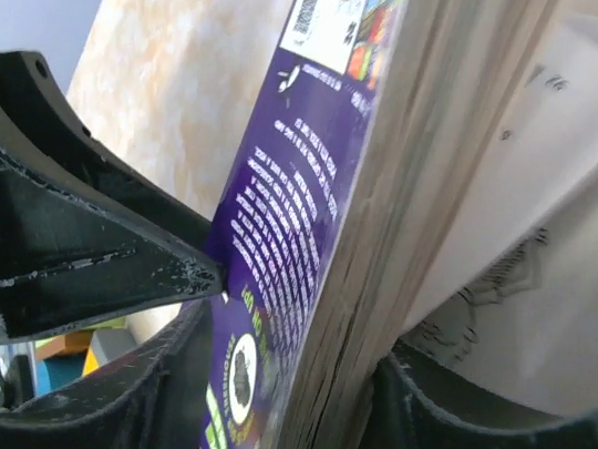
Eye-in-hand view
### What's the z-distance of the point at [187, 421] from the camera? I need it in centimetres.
9.9

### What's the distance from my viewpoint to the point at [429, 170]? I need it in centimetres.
9.2

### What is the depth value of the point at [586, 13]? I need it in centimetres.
12.0

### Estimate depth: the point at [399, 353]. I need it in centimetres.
10.0

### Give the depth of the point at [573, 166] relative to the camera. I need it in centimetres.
11.9

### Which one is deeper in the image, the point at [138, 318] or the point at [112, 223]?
point at [138, 318]

